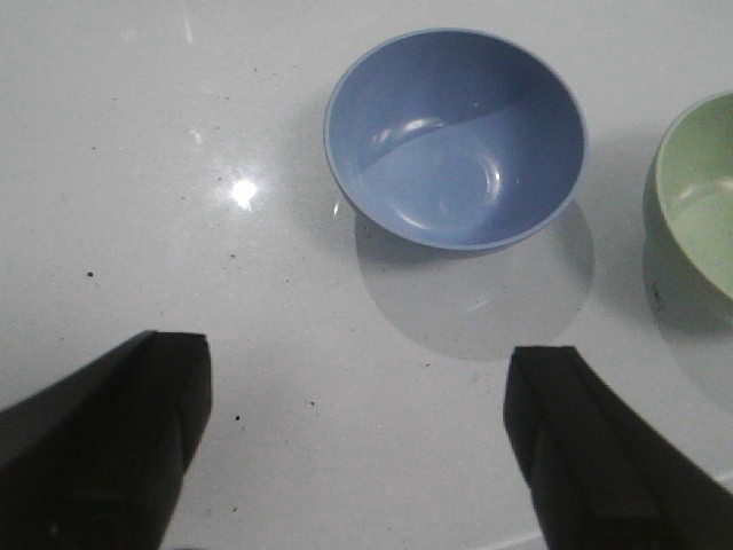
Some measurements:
- Find the distance between the spot at pixel x=205, y=503 and the camera. Answer in centimeters. Just the number.
= 27.0
- What's the range from the camera to the spot at pixel x=654, y=407 (centimeters)? Just the number.
= 28.8
- How distant is the spot at pixel x=701, y=315 from the spot at pixel x=88, y=442 (centimeters)? Just the number.
= 31.6
- Is the spot at pixel x=218, y=334 nearer to the point the photo was taken from than the spot at pixel x=88, y=442?
= No.
- Say the depth of the spot at pixel x=707, y=134. Answer in centimeters. Just the number.
= 30.4
- Quick one: depth of the spot at pixel x=701, y=315 (centimeters)? Just the number.
= 30.6
- What's the straight distance from the spot at pixel x=205, y=503 over to the spot at pixel x=460, y=81 (centimeters)? Just the number.
= 26.5
- How far is the spot at pixel x=460, y=81 from where the picture was taken (centimeters)? Just the number.
= 33.4
